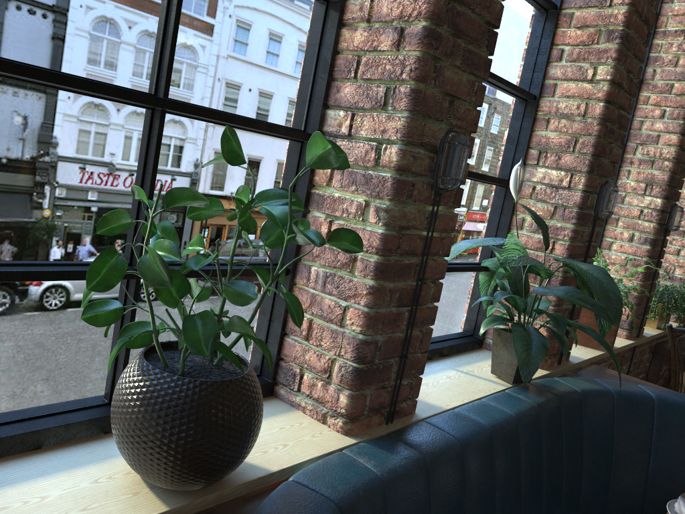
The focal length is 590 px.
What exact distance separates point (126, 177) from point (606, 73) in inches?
71.9

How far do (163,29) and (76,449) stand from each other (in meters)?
0.83

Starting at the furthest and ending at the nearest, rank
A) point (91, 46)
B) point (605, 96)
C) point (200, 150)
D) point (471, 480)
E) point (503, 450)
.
point (605, 96) → point (503, 450) → point (471, 480) → point (200, 150) → point (91, 46)

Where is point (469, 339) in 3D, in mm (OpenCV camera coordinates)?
(506, 330, 2434)

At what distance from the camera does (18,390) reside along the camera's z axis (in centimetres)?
105

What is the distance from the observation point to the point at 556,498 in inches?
78.8

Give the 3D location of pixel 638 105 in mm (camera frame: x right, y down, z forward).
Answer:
(1568, -811, 3293)

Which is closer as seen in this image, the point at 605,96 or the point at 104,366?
the point at 104,366

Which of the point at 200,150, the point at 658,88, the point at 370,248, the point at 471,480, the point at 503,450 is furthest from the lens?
the point at 658,88

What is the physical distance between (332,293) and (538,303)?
3.17 ft

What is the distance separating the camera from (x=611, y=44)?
7.26ft

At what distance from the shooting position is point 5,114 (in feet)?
3.02

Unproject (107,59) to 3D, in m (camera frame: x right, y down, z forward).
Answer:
(-0.43, -0.36, 1.03)

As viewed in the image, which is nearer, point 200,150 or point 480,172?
point 200,150

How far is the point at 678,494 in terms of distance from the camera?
7.48 ft

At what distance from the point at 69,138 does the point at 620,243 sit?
10.0 feet

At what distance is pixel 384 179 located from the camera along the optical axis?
4.39ft

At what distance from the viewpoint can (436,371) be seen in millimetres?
2066

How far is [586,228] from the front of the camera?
7.86 feet

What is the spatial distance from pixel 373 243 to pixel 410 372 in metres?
0.41

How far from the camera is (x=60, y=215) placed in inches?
40.7

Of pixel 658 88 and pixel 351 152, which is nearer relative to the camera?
pixel 351 152

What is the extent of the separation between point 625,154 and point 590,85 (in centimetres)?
124
